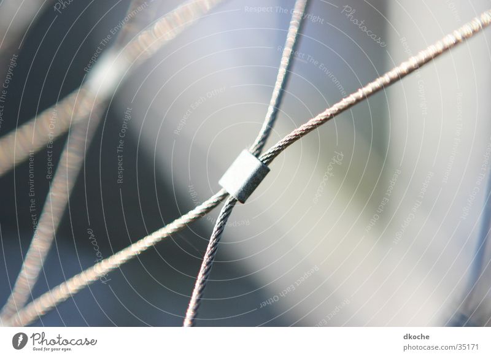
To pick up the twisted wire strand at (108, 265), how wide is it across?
Approx. 0.2 centimeters
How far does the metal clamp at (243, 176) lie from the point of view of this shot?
Approx. 9.8 centimeters
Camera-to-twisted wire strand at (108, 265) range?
Approx. 10.2 centimeters
